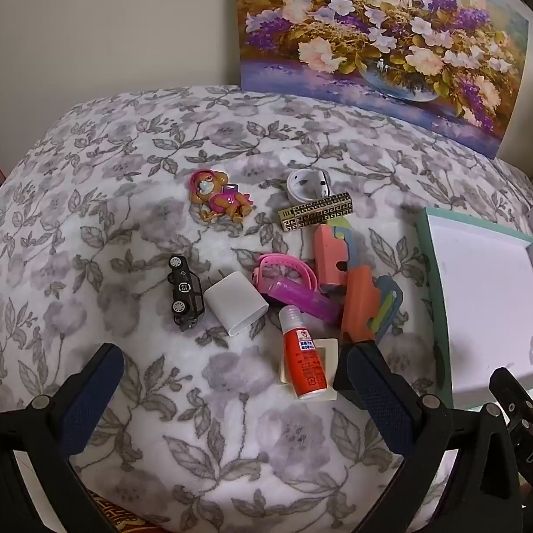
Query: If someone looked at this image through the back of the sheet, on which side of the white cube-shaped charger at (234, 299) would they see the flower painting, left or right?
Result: Left.
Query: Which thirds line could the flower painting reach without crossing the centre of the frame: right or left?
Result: Right.
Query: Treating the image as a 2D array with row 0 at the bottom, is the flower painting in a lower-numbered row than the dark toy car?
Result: No.
